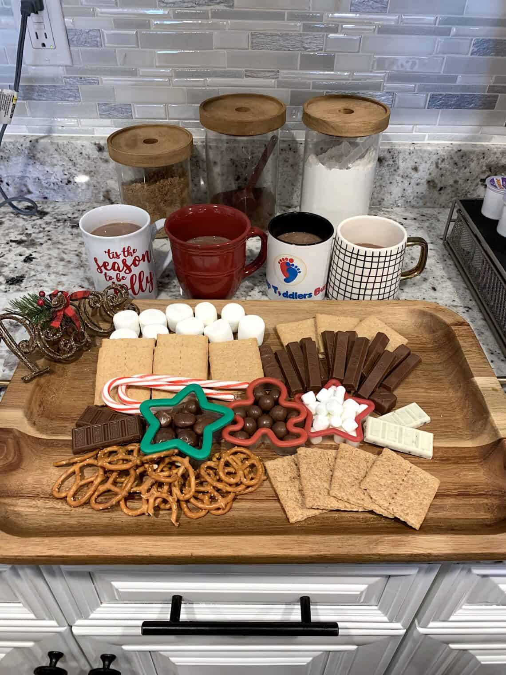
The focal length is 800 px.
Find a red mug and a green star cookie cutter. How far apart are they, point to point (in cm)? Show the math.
Red mug: at (214, 258), depth ≈ 92.6 cm
Green star cookie cutter: at (178, 441), depth ≈ 79.7 cm
Difference in the image plane ≈ 19.8 cm
Depth difference = 92.6 - 79.7 = 12.9 cm
Straight-line distance = √(difference in the image plane² + depth difference²) = √(19.8² + 12.9²) = 23.6 cm
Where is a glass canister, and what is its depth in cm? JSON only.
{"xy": [243, 152], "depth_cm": 105.4}
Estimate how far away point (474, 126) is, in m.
1.101
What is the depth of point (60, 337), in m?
0.906
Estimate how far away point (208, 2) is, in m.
0.996
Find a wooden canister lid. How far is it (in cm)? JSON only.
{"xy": [345, 115], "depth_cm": 97.0}
